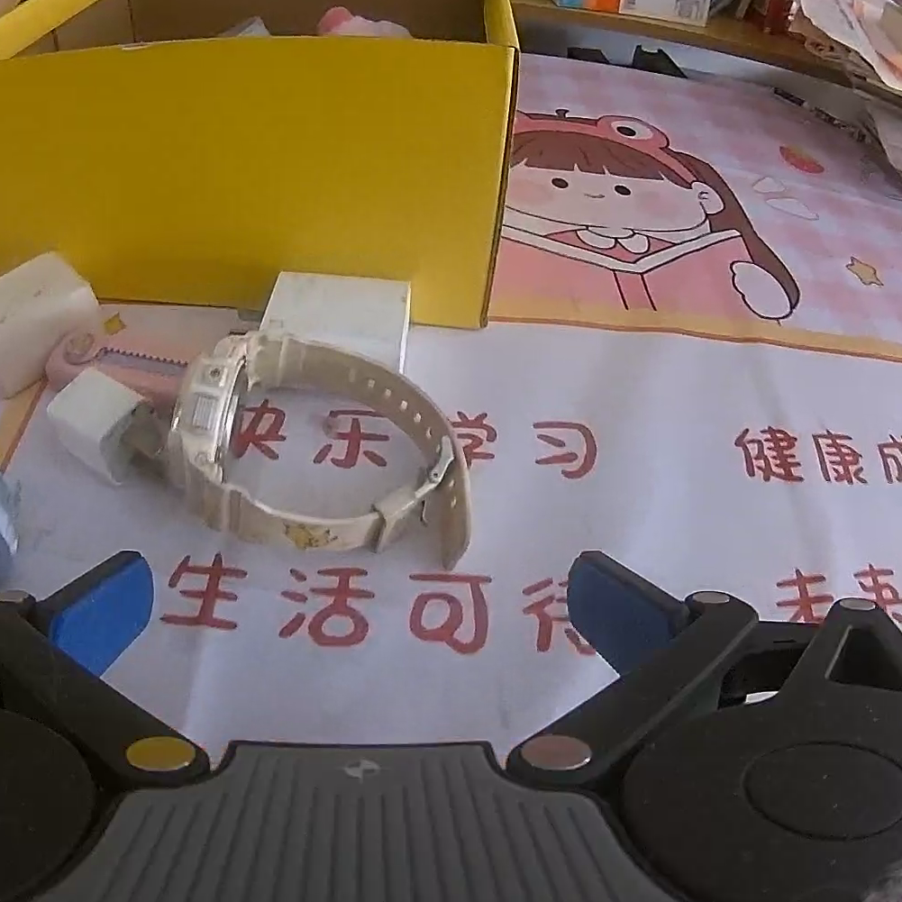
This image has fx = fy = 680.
- Determine the length of the watch. Answer in centimeters. Number only.
= 10.7
- As seen in the photo, which lies farther from the camera: the watch or the yellow cardboard box?
= yellow cardboard box
